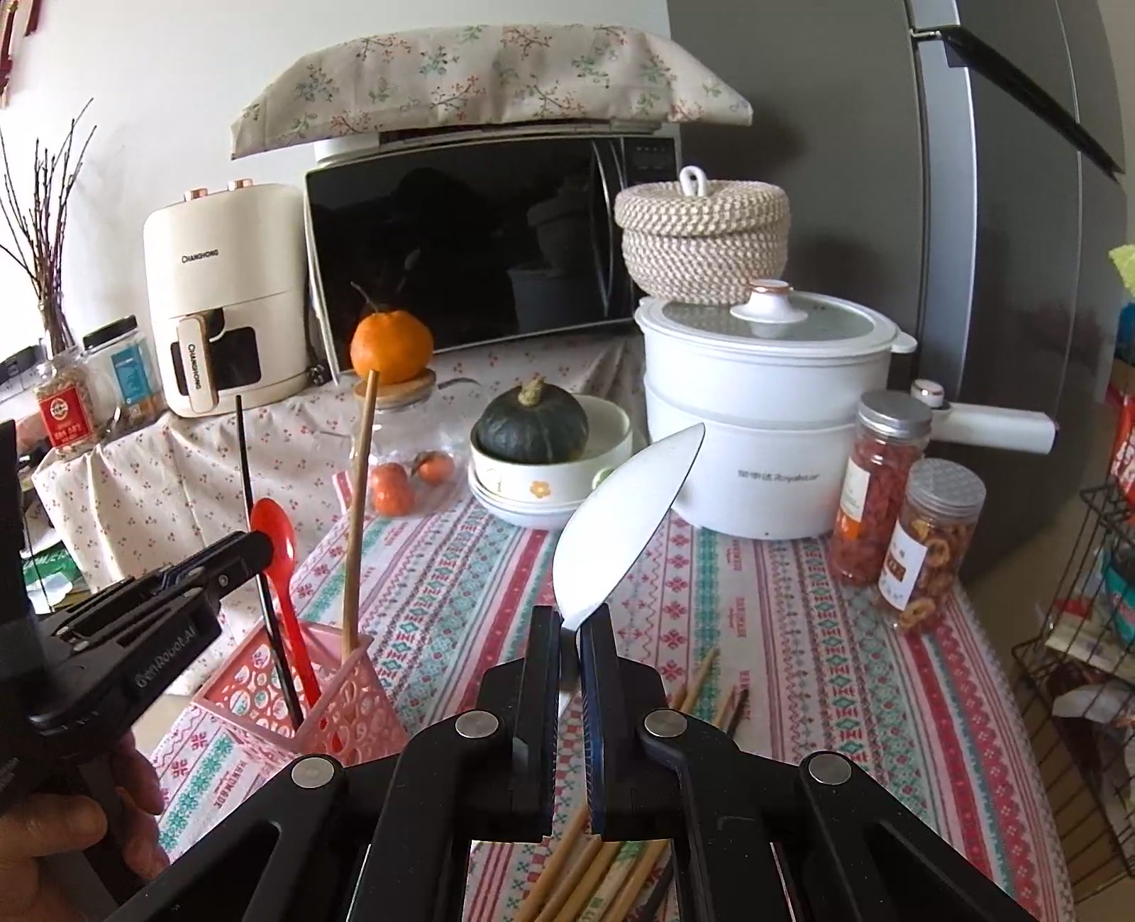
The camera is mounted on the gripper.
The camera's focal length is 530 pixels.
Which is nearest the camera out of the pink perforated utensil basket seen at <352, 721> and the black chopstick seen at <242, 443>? pink perforated utensil basket
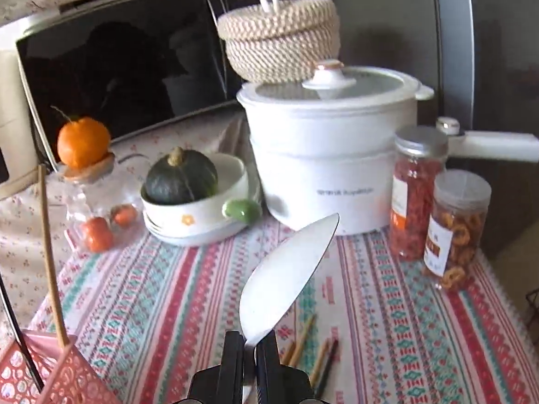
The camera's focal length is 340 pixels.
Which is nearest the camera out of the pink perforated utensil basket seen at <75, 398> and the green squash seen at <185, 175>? pink perforated utensil basket
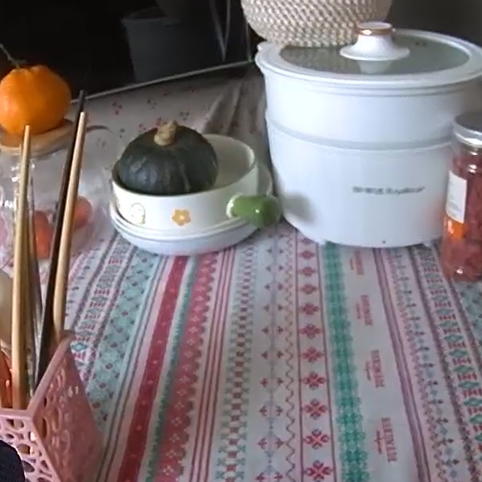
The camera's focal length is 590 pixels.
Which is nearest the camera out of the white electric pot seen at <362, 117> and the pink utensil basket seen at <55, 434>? pink utensil basket
